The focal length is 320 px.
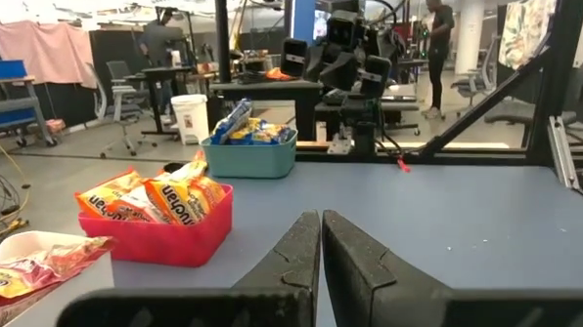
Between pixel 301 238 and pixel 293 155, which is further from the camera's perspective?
pixel 293 155

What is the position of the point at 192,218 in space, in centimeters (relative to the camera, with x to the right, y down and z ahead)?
(-12.3, 6.8, 38.9)

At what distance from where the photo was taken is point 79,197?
1.374ft

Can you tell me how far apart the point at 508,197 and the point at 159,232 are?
542 mm

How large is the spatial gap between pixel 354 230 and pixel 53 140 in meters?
5.512

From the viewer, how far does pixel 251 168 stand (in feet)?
2.180

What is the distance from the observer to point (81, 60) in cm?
503.6

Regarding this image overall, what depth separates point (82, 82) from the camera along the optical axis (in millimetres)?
5076

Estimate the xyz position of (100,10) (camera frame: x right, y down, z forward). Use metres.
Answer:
(-3.051, -2.448, 5.031)

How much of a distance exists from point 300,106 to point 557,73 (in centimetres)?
73.6

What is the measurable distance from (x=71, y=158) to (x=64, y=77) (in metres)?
1.992

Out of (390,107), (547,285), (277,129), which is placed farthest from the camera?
(390,107)

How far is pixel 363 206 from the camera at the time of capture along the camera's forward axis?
0.533 meters

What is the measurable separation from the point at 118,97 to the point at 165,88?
85.8 cm

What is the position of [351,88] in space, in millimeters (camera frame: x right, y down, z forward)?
(96, -121, 510)

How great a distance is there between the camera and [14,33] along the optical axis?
4478mm

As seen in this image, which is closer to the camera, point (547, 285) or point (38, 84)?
point (547, 285)

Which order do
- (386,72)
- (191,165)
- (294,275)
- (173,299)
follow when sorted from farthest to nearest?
(386,72) → (191,165) → (294,275) → (173,299)

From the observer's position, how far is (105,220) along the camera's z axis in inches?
15.74

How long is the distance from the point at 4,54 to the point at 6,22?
452mm

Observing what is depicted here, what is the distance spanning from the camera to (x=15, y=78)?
379.1 cm

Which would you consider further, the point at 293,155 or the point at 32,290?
the point at 293,155

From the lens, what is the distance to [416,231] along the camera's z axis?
0.449 m
